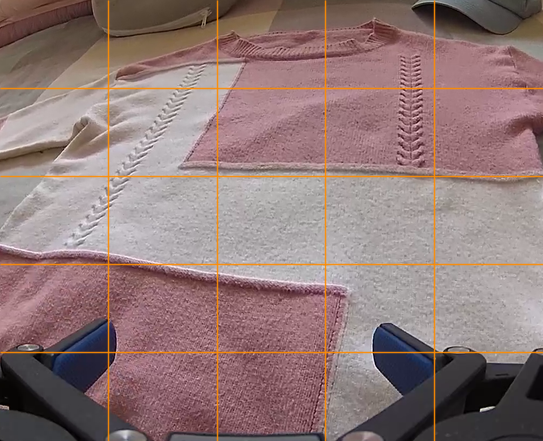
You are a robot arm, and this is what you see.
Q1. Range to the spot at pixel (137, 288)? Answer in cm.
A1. 24.2

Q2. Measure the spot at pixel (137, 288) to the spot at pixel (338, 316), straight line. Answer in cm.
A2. 12.6

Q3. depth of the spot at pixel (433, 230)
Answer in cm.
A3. 23.6

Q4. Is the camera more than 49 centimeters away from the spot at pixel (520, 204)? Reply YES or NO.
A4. NO

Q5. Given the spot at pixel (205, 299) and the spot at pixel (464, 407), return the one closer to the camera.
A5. spot at pixel (464, 407)

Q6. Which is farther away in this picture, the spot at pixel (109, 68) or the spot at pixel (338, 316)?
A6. spot at pixel (109, 68)

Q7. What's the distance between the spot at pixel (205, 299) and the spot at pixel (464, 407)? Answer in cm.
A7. 17.2

